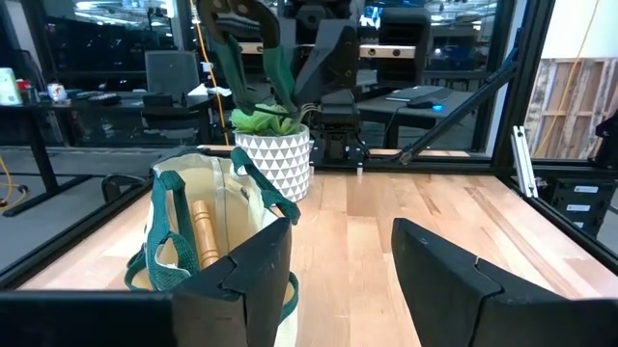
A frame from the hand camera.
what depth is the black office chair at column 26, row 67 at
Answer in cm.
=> 331.4 centimeters.
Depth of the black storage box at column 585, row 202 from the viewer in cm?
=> 69.3 centimeters.
